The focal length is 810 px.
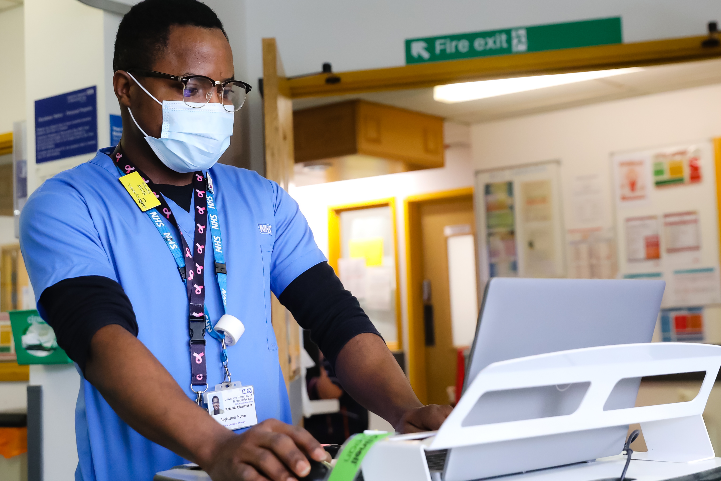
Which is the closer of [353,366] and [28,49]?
[353,366]

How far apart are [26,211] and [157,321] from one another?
24 cm

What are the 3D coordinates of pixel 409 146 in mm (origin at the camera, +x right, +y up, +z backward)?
(354, 673, -5871)

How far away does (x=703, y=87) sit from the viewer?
552cm

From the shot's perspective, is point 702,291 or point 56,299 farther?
point 702,291

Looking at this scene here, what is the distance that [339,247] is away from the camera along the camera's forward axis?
8040 mm

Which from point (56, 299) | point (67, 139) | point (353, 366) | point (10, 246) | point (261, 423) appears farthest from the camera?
point (10, 246)

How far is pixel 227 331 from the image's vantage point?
1.16 meters

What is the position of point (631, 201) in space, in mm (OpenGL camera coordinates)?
(1865, 267, -5718)

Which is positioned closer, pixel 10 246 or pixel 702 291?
pixel 10 246

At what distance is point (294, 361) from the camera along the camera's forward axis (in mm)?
3272

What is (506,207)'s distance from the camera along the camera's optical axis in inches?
250

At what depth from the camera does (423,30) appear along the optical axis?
141 inches

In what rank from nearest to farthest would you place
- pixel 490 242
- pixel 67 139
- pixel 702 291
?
pixel 67 139 → pixel 702 291 → pixel 490 242

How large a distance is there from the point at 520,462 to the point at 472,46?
9.51 feet

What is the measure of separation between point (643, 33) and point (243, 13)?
1746 mm

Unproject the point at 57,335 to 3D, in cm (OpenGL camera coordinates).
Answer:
(-39, -12, -103)

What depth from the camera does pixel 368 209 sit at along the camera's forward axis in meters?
7.89

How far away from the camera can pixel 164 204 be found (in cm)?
125

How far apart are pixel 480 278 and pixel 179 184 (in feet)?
17.2

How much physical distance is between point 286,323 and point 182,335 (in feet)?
6.47

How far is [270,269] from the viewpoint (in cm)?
138

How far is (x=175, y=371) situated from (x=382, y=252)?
6583 millimetres
